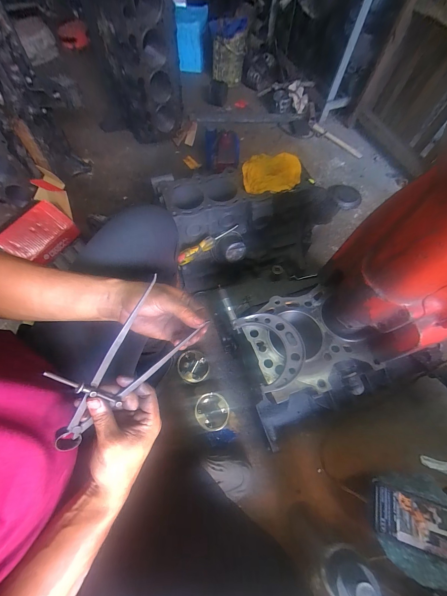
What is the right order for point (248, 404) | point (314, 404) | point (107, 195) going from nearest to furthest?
1. point (314, 404)
2. point (248, 404)
3. point (107, 195)

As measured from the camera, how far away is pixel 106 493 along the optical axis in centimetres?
23.3

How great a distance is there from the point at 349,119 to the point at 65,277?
1.388 meters

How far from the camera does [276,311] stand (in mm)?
440

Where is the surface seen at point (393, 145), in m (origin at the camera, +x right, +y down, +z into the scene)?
(0.703, -0.618, 1.116)

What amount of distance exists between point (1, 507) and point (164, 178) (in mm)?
719

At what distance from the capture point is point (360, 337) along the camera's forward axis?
41.9 cm

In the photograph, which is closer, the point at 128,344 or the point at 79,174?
the point at 128,344

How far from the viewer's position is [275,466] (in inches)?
22.75

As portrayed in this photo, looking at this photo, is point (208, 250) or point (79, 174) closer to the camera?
point (208, 250)

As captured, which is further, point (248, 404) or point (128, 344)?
point (248, 404)

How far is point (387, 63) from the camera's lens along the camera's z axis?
1.049m

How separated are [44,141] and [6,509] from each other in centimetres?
114.7

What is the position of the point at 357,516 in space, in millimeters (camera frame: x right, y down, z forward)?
(316, 524, 521)

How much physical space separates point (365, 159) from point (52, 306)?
4.340 feet

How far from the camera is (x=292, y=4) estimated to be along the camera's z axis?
4.154 ft

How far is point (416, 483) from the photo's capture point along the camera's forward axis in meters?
0.436

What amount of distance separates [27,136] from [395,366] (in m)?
1.341

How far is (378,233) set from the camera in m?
0.320

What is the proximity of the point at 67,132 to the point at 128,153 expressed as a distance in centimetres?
36.3

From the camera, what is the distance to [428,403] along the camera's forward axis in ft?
2.184

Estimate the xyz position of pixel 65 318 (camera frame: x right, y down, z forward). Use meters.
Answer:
(-0.228, 0.033, 0.318)

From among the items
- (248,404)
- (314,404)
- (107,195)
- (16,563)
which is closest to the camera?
(16,563)
